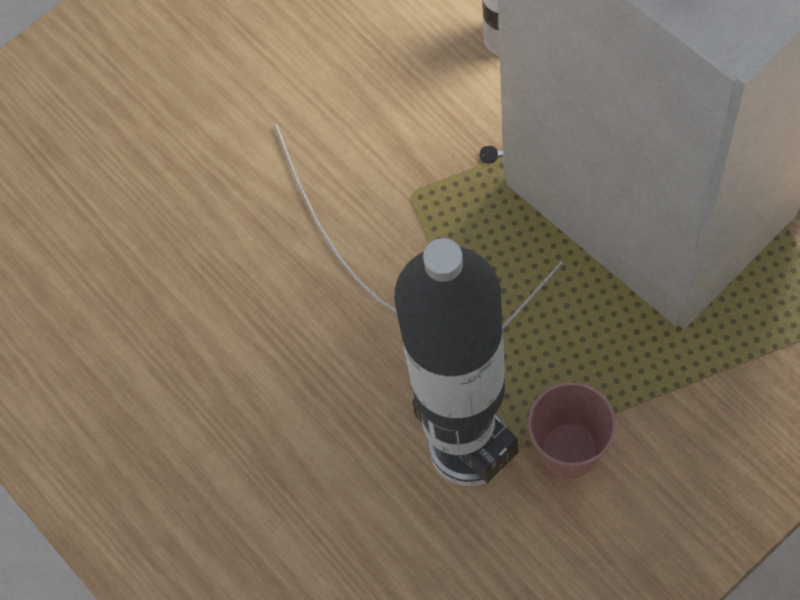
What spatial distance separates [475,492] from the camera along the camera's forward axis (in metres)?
1.682

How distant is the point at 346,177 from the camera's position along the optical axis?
183.5 cm

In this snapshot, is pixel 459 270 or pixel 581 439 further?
pixel 581 439

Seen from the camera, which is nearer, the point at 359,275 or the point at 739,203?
the point at 739,203

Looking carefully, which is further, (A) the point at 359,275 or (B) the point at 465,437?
(A) the point at 359,275

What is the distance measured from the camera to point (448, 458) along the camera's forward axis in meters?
1.662

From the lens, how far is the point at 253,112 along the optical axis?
6.158 feet

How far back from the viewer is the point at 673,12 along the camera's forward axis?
1.271m

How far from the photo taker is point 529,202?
1.799m

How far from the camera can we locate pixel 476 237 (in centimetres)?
179.1

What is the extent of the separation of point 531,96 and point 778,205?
29.8 cm

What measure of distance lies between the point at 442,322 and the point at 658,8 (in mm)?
305

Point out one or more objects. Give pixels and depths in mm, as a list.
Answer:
- key (489, 154): 1826 mm

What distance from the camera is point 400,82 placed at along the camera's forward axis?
1878mm

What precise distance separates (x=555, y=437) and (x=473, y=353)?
39.7 centimetres

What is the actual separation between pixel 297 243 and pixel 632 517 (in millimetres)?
486

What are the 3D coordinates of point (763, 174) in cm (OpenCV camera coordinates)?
(34.5, -11.9, 150.7)

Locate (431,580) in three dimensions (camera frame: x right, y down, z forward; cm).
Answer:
(3.3, 29.1, 165.0)
